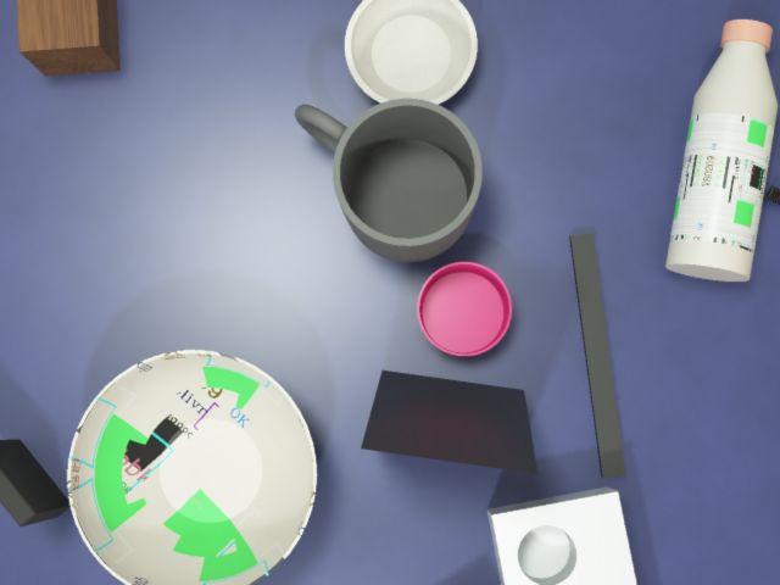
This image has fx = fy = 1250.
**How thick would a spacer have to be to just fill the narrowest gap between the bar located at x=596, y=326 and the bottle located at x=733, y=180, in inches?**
1.6

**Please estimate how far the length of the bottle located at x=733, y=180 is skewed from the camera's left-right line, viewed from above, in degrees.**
79

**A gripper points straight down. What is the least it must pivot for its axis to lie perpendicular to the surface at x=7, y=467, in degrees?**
89

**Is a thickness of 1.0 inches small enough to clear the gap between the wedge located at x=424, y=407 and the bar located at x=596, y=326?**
Yes

